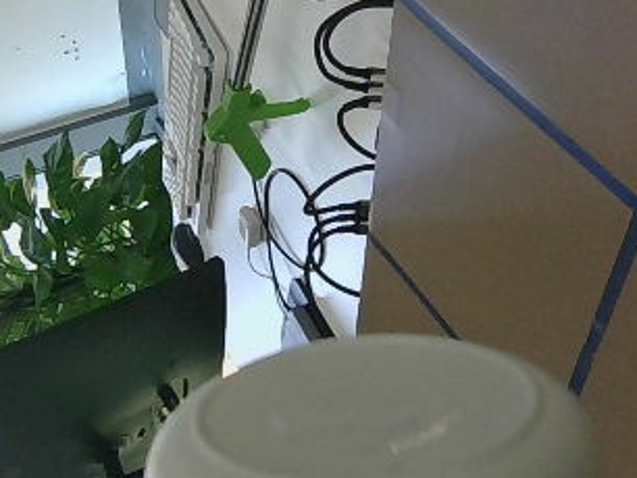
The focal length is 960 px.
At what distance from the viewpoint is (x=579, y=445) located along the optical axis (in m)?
0.12

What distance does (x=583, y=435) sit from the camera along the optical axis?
11.9 cm

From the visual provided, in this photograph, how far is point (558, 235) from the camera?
0.60 m

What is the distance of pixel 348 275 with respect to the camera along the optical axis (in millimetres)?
1015

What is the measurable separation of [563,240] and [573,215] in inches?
0.96

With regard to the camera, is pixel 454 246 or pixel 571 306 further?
pixel 454 246

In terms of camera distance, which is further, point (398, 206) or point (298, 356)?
point (398, 206)

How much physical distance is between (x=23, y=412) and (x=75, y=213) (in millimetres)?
2004

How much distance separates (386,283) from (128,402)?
404mm

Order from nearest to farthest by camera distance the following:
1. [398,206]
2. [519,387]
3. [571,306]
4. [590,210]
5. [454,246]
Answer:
[519,387], [590,210], [571,306], [454,246], [398,206]

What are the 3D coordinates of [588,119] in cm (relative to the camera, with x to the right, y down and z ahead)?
(14.8, -6.6, 53.5)

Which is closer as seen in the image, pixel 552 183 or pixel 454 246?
pixel 552 183

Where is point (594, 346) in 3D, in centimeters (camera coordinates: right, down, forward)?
(16.9, 6.5, 61.0)

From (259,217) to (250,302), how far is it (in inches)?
7.77

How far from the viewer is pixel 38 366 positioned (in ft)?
3.21

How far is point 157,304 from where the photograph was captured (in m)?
1.02

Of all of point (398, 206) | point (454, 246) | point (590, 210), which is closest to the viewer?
point (590, 210)

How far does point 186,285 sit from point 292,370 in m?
0.91

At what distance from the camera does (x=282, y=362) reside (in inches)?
5.23

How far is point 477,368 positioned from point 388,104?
60.9cm

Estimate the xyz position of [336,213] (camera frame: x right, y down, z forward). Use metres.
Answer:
(0.018, -0.027, 0.984)

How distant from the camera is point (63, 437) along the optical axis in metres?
1.08

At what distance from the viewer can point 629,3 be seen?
1.563 feet
